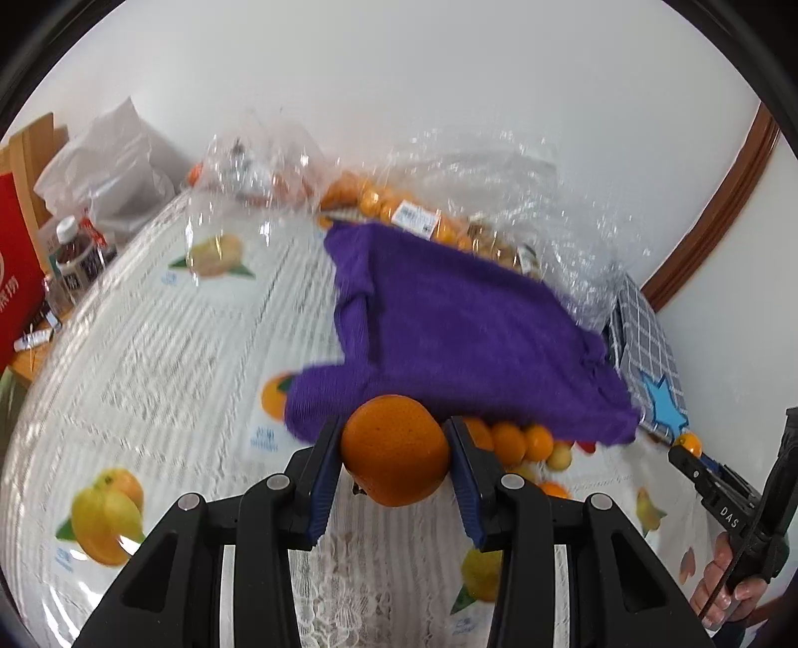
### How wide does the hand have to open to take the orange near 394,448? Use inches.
1.4

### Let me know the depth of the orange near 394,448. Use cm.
9.6

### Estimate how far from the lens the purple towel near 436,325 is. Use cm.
29.1

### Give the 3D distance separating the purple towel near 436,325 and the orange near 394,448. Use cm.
20.6

